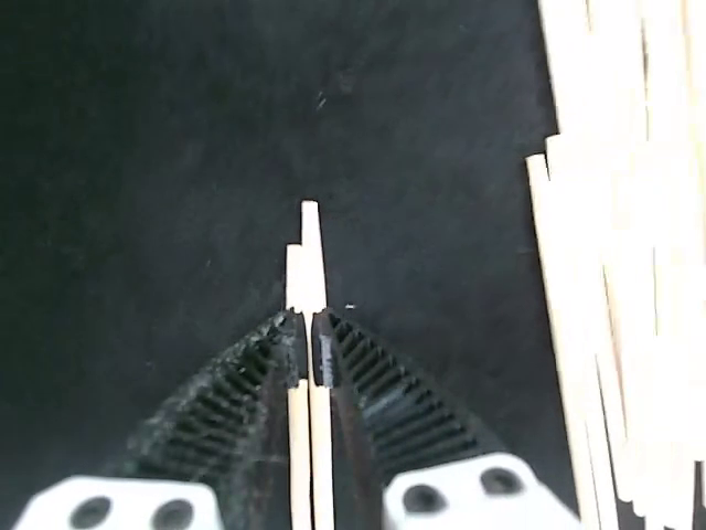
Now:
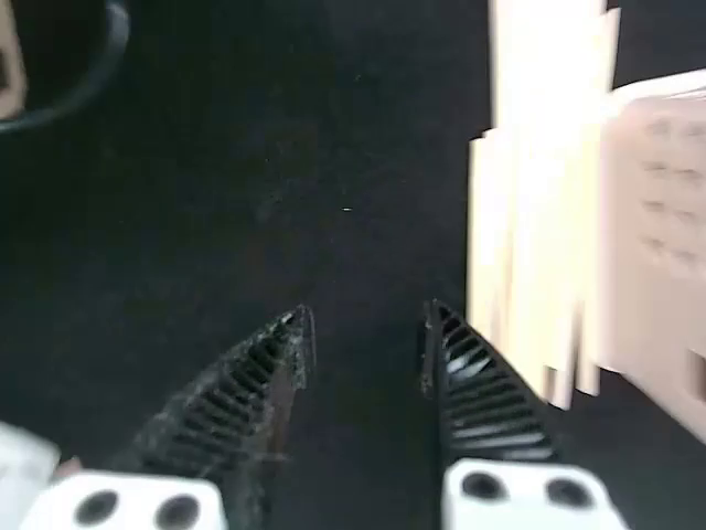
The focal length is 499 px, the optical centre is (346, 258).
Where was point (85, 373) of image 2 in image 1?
out of view
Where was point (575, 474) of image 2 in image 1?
on the gripper
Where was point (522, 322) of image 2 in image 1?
[658, 412]
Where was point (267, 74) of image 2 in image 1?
[202, 134]
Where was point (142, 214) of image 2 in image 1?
[58, 380]
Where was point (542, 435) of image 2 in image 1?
on the gripper
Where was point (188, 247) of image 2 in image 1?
[137, 412]
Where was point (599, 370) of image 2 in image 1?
out of view
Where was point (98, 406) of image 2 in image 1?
out of view
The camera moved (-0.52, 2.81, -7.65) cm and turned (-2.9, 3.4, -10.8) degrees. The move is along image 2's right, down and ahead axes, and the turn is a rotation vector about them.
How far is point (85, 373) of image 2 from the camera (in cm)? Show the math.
Same point in image 1: out of view, so can't triangulate
Depth by eye ≈ 22.7 cm
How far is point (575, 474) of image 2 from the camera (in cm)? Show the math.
Same point in image 1: it moves with the camera, so can't triangulate
Depth by eye ≈ 7.7 cm
